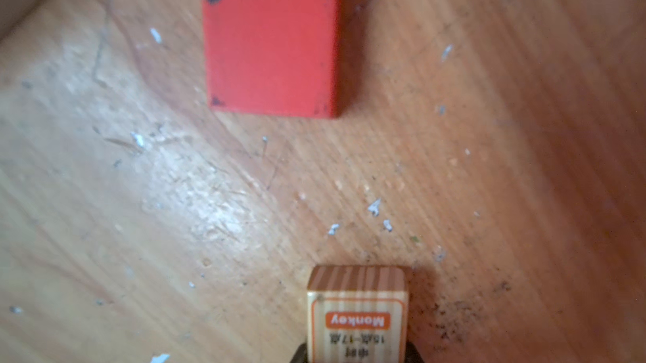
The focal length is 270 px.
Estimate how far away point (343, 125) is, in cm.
7.9
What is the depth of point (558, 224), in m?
0.09
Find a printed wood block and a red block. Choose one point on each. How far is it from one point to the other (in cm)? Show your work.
Printed wood block: pixel (356, 324), depth ≈ 7.8 cm
Red block: pixel (272, 45), depth ≈ 6.0 cm
Offset across the image ≈ 6.9 cm
Depth offset = 7.8 - 6.0 = 1.8 cm
Straight-line distance = √(offset across the image² + depth offset²) = √(6.9² + 1.8²) = 7.1 cm
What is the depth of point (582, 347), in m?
0.10
